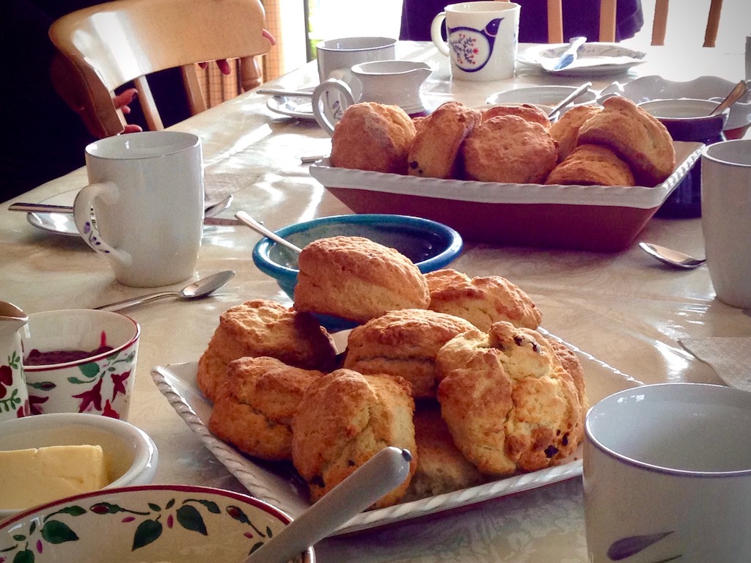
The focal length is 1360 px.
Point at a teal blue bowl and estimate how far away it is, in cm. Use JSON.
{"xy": [372, 226], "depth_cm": 97.6}
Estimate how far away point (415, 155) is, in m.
1.045
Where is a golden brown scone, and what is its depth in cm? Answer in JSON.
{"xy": [508, 399], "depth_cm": 69.7}
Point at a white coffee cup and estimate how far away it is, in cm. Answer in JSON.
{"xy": [144, 206], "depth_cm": 98.0}
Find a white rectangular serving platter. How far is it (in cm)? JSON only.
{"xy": [294, 490], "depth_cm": 70.5}
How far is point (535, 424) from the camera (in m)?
0.695
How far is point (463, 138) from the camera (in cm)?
103.5
